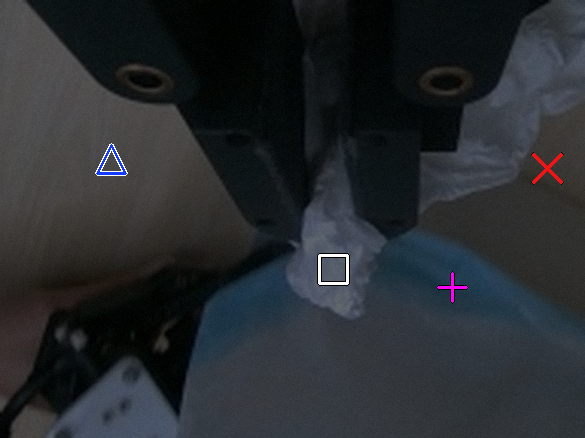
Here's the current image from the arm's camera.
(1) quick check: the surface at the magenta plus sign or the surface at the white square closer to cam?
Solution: surface at the white square
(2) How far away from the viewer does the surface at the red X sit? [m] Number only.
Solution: 0.331
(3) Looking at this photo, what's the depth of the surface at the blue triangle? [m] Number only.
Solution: 0.369
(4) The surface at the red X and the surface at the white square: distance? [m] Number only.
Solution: 0.248
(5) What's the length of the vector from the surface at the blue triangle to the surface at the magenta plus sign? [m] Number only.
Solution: 0.222
